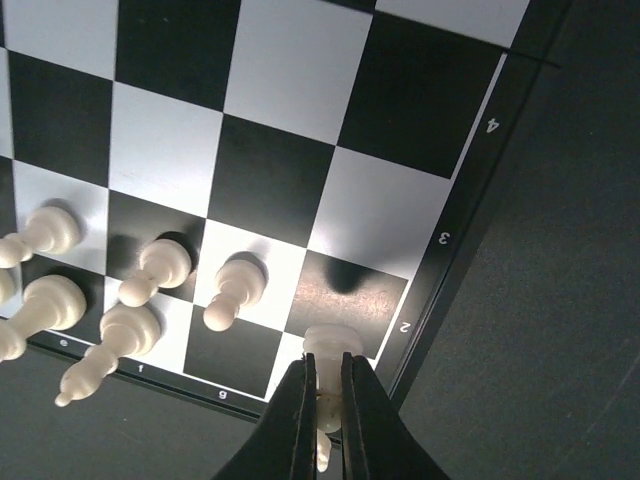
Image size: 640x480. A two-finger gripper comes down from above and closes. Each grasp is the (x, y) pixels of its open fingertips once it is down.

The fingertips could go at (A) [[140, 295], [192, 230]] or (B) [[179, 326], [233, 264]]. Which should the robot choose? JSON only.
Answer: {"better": "A", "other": "slips"}

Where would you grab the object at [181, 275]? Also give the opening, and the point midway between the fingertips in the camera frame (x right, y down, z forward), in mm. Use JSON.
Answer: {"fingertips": [[163, 235], [176, 300]], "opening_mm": 22, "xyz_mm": [-44, 8, 119]}

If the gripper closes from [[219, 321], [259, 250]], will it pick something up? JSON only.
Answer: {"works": true}

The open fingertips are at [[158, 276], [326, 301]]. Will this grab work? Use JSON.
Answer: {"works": false, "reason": "blocked"}

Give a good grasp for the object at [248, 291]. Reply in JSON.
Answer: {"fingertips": [[216, 335], [262, 233]]}

